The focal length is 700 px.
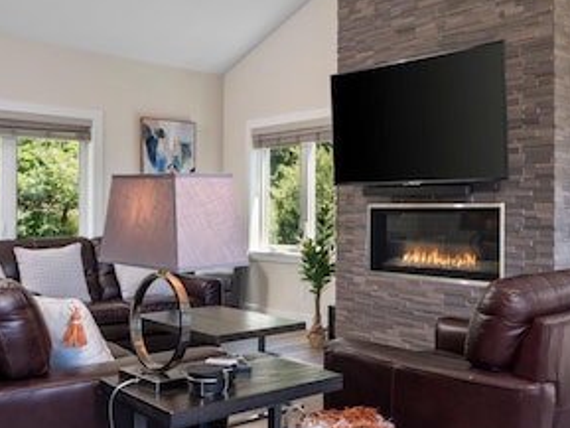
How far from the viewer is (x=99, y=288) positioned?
18.0 ft

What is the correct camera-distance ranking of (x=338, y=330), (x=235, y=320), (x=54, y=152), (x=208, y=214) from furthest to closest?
(x=54, y=152)
(x=338, y=330)
(x=235, y=320)
(x=208, y=214)

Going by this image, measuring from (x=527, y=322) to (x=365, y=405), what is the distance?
2.25 ft

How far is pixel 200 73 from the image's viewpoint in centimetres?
727

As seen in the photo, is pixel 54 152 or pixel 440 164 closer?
pixel 440 164

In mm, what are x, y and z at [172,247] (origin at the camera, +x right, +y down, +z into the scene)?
(-296, 88, 1909)

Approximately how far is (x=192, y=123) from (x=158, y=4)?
152 cm

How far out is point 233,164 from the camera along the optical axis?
7314mm

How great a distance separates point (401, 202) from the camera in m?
4.87

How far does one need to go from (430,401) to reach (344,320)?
3.00 m

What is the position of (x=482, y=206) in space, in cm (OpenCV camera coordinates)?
(125, -5, 434)

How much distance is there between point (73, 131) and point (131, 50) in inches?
35.9

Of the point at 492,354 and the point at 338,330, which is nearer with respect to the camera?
the point at 492,354

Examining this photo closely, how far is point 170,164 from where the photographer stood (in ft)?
22.7

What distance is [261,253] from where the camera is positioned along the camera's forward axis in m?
6.90

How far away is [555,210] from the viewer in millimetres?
3961

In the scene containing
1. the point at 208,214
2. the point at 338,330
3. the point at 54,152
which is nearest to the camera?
the point at 208,214

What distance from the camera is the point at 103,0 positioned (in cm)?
573

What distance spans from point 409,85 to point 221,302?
2.14 metres

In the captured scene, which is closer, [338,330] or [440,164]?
[440,164]

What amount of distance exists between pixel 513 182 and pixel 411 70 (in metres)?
1.05

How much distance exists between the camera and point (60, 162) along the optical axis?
21.4 feet

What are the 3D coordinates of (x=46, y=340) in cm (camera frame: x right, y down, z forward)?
(-74, 39, 227)
